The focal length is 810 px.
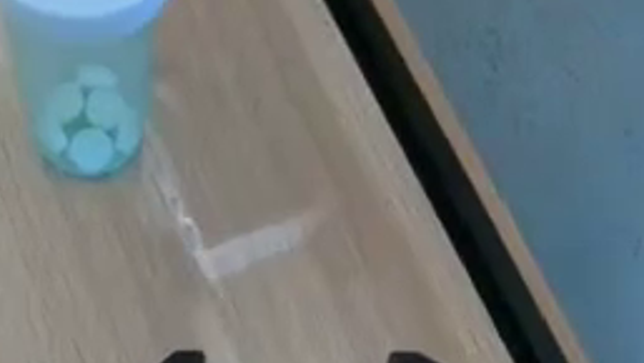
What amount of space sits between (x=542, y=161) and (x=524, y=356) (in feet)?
3.608

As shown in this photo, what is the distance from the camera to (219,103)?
0.168 meters

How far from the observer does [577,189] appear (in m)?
1.231

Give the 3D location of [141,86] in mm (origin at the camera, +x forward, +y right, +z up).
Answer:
(140, -31, 16)

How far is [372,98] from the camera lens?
177 millimetres

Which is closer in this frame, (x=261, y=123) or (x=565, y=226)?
(x=261, y=123)

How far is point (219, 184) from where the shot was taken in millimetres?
161

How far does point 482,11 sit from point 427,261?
3.932 feet

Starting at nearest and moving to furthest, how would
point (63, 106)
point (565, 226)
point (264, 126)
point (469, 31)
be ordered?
1. point (63, 106)
2. point (264, 126)
3. point (565, 226)
4. point (469, 31)

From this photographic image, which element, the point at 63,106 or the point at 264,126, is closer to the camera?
the point at 63,106

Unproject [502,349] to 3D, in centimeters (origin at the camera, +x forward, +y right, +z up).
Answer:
(16.2, 3.5, -3.3)

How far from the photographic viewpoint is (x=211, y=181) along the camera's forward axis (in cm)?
16.1

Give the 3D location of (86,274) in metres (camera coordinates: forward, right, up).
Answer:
(0.148, -0.045, -0.017)

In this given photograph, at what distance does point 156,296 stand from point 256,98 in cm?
4.7

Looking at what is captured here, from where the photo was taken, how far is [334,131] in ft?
0.564

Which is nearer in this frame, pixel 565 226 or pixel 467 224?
pixel 467 224

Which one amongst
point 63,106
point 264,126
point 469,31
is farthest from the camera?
point 469,31

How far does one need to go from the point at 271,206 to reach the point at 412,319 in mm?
35

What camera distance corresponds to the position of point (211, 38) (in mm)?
174

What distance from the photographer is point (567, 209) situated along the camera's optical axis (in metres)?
1.214

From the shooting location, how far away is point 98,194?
15.5cm

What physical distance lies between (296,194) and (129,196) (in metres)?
0.033
